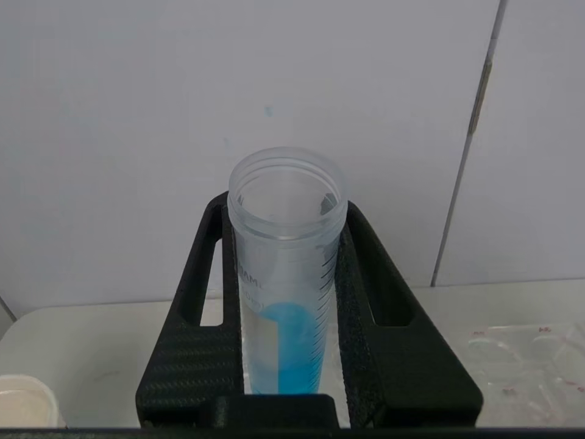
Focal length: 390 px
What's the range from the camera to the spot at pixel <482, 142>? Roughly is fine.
about 29cm

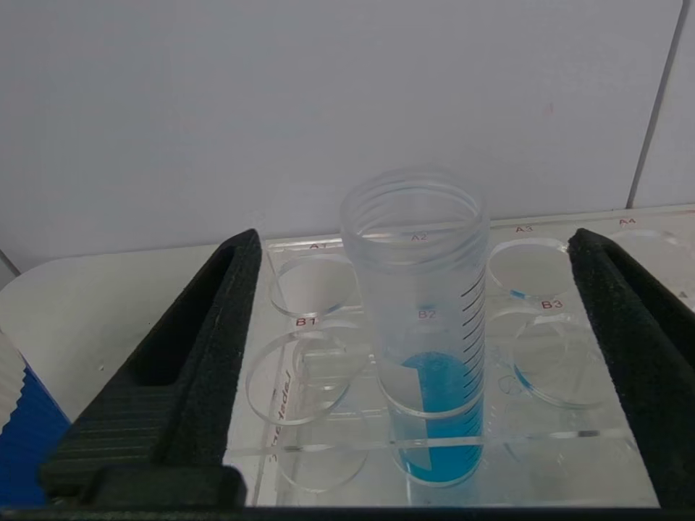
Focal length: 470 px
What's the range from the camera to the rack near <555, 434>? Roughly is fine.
about 17cm

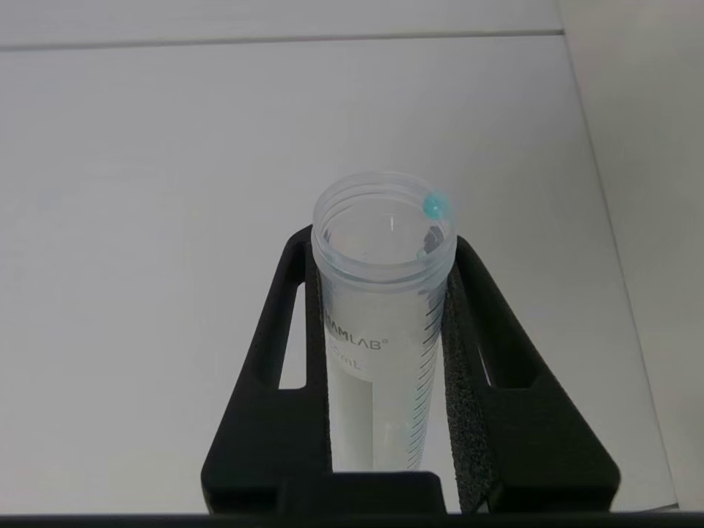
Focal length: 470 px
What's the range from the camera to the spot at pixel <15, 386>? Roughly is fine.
about 32cm

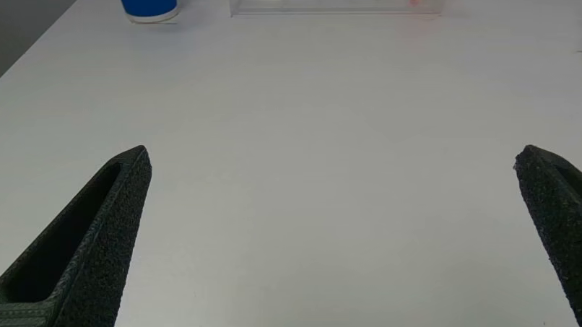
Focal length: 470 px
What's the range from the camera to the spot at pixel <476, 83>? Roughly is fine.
about 41cm

